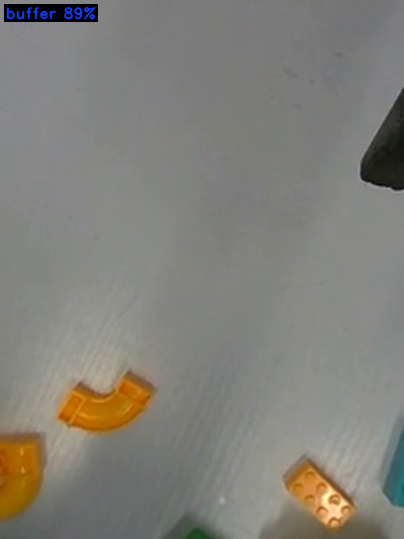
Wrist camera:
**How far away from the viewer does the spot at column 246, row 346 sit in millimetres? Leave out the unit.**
324

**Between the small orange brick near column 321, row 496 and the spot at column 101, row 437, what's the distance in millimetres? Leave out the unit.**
104

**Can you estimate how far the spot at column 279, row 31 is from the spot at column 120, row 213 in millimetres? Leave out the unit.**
104

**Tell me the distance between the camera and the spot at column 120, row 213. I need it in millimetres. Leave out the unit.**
324

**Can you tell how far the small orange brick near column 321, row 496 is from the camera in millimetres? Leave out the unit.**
315

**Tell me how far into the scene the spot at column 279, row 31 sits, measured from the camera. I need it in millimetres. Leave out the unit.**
320

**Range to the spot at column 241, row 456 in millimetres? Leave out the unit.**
325

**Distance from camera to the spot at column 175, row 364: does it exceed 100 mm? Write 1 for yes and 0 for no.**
1

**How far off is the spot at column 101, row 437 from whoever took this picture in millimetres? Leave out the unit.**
326

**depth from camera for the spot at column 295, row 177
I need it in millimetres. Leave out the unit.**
321

